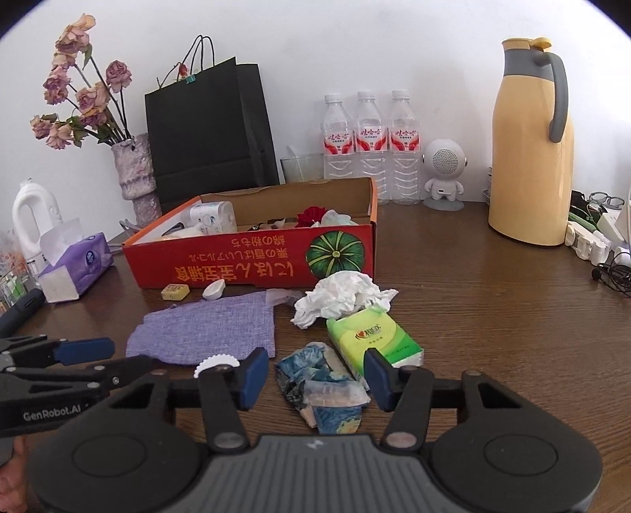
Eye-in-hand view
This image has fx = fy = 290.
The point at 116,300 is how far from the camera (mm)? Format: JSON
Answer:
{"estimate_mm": 348}
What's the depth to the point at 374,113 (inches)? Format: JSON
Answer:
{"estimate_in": 18.2}
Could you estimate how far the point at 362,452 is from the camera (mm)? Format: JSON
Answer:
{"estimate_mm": 52}
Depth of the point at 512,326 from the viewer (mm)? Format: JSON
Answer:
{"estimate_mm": 218}
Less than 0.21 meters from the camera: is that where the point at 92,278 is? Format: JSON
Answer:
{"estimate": false}
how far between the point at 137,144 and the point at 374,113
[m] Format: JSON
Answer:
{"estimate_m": 0.512}
